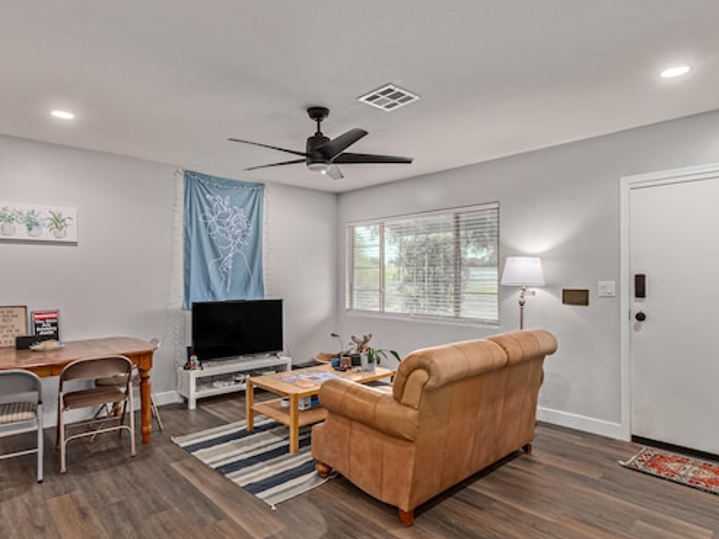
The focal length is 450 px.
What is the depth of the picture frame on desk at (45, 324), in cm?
409.4
